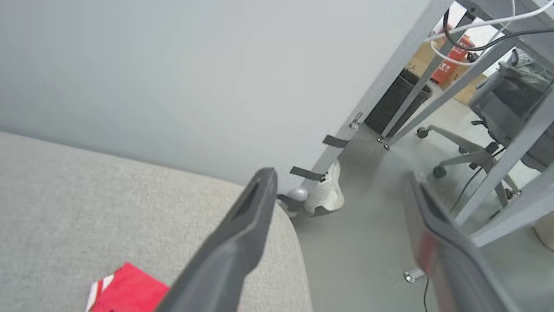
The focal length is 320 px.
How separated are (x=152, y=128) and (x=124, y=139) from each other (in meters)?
0.05

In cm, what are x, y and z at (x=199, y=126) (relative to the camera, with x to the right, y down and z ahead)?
(-11.9, -4.6, 51.1)

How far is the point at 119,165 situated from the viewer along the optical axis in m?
0.36

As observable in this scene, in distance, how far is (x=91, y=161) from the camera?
0.35 meters

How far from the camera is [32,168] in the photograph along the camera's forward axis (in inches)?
12.45

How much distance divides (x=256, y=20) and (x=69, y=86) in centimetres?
26.7

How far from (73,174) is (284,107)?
0.924 ft

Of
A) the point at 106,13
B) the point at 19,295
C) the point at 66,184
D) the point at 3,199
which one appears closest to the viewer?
the point at 19,295

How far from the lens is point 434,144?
211.4cm

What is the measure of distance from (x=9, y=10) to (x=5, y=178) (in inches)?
8.74

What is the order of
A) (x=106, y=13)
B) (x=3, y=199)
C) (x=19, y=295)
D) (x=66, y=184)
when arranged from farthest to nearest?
(x=106, y=13) > (x=66, y=184) > (x=3, y=199) > (x=19, y=295)

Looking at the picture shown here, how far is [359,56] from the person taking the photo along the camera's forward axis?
17.76 inches

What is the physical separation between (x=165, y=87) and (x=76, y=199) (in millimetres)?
207

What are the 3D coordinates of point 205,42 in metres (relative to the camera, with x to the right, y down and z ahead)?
(-0.092, -0.148, 0.424)

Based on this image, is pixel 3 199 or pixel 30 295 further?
pixel 3 199

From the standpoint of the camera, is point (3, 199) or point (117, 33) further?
point (117, 33)

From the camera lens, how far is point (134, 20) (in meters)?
0.40

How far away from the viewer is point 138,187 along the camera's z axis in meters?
0.35

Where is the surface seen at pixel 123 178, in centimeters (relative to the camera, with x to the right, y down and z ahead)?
(-15.7, 2.3, 35.2)

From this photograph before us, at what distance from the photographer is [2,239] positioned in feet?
0.85

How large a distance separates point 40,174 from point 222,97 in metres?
0.24

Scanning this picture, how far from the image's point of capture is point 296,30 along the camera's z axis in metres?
0.42
